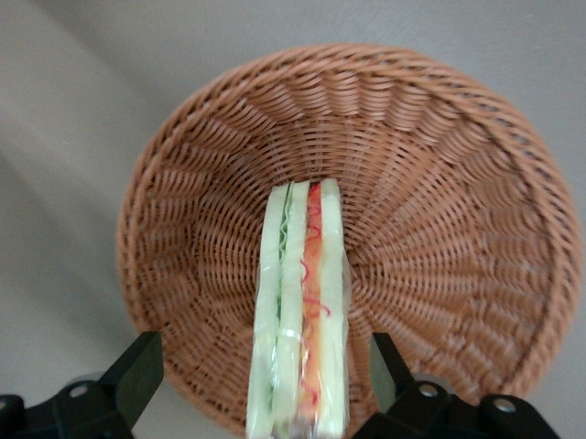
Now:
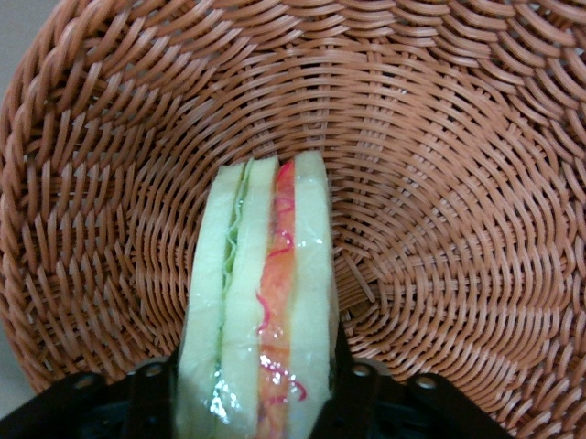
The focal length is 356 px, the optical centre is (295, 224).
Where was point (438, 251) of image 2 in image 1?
[394, 243]
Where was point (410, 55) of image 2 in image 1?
[370, 124]
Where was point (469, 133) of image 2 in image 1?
[409, 170]
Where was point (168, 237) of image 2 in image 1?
[221, 241]
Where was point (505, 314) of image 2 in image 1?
[441, 281]
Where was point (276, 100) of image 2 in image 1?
[290, 154]
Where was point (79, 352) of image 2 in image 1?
[167, 319]
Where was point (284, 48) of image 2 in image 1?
[293, 122]
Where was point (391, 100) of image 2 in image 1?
[360, 152]
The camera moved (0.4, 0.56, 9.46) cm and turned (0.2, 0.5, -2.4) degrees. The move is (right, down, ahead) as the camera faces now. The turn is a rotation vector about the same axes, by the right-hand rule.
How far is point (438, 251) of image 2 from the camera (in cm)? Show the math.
Match in image 1: (394, 243)
Lens distortion: small
With the camera's turn undone = (394, 243) rotated by (-0.2, -0.5, 2.4) degrees = (390, 248)
Disparity in x = 390 - 438 = -48 px
Pixels from centre = 390 - 295 = 95 px
Depth = (focal length * move right - pixels from centre * move ahead) / disparity = (356 * 0.4 - 95 * 9.46) / (-48) = (142.4 - 898.7) / (-48) = -756.3 / (-48) = 15.8 cm
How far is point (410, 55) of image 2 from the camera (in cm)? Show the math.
Match in image 1: (370, 124)
Lens distortion: small
With the camera's turn undone = (370, 124) rotated by (-0.2, -0.5, 2.4) degrees = (371, 129)
Disparity in y = 129 - 55 = 74 px
Pixels from centre = 129 - 224 = -95 px
Depth = (focal length * move down - pixels from centre * move ahead) / disparity = (356 * 0.56 - (-95) * 9.46) / 74 = (199.36 - (-898.7)) / 74 = 1098.06 / 74 = 14.8 cm
